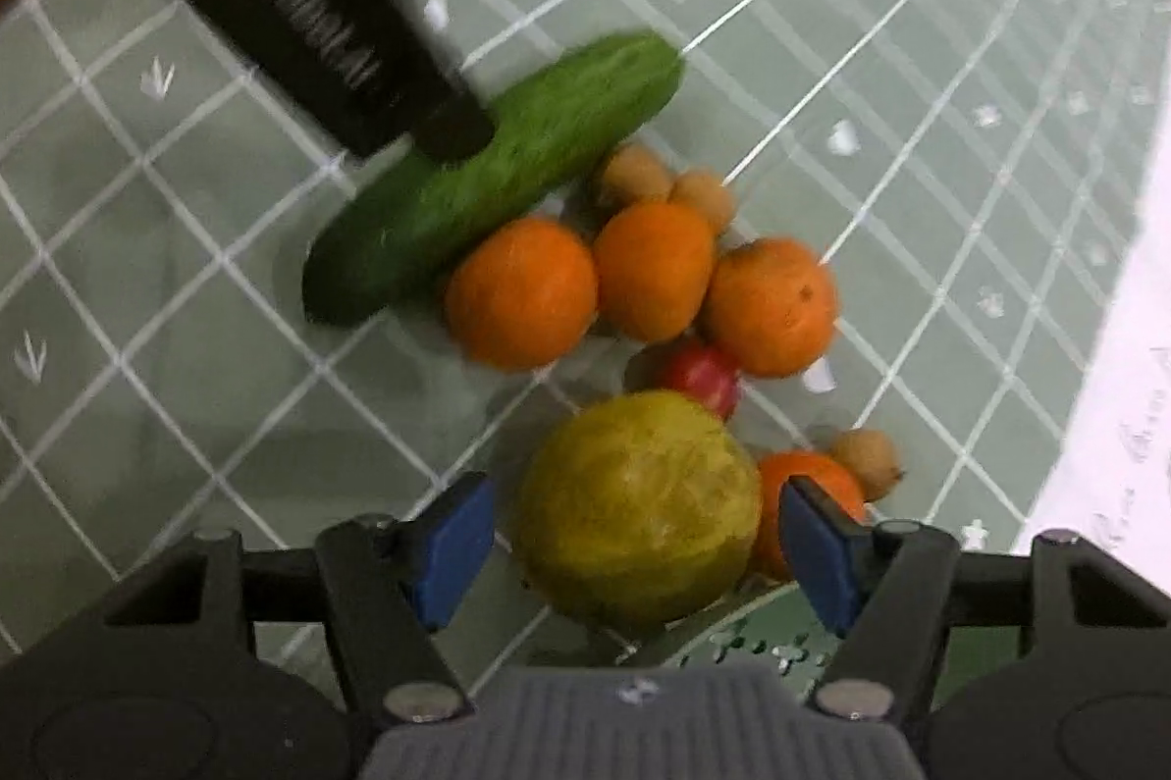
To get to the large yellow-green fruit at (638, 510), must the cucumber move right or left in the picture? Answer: right
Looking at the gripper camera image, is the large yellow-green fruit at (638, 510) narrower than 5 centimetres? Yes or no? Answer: no
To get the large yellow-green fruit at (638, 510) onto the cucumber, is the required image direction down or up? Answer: up
